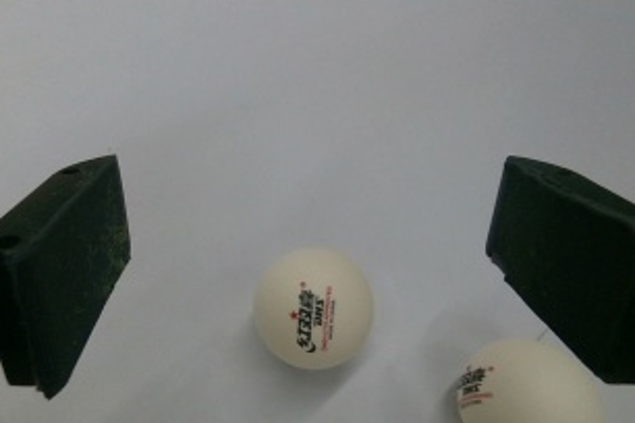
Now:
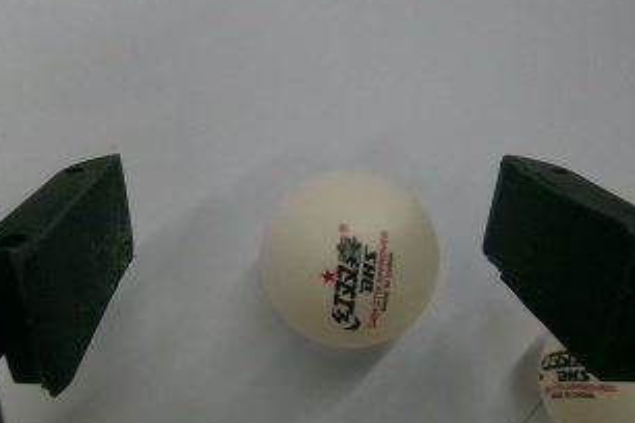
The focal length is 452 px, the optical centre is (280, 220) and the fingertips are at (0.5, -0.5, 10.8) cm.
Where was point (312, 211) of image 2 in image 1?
[286, 272]
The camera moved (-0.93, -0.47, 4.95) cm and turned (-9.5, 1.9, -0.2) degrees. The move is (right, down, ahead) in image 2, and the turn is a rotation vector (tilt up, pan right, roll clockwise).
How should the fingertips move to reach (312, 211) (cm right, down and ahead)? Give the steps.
Same point in image 1: (286, 272)
Lens distortion: small
Without the rotation = (286, 272) rotated by (9.5, -1.9, 0.2) degrees = (271, 197)
Shift in x = 271 - 312 = -41 px
Pixels from centre = 271 - 280 = -9 px
Depth = (focal length * move right - pixels from centre * move ahead) / shift = (452 * (-0.93) - (-9) * 4.95) / (-41) = (-420.36 - (-44.55)) / (-41) = -375.81 / (-41) = 9.2 cm
Right of the camera = (x - centre x) * depth / focal length = (312 - 280) * 9.2 / 452 = 0.7 cm
Down from the camera = (y - centre y) * depth / focal length = (211 - 220) * 9.2 / 452 = -0.2 cm
Offset = (right, down, depth) - fingertips = (0.7, -0.2, 9.2) - (0.5, -0.5, 10.8) = (0.2, 0.3, -1.6) cm
Is that point where the fingertips would close? yes
